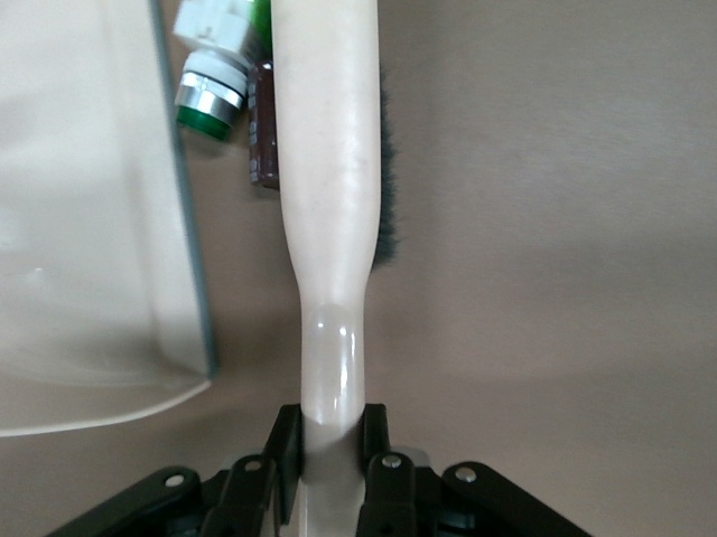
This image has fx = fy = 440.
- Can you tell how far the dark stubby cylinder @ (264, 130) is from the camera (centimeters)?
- approx. 17.7 centimeters
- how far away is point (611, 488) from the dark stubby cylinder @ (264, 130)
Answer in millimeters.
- approx. 220 millimeters
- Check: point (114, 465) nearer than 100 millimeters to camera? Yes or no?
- no
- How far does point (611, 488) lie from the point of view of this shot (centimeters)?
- approx. 19.5 centimeters
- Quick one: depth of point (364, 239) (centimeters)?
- approx. 15.9 centimeters
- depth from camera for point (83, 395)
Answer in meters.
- approx. 0.216 meters
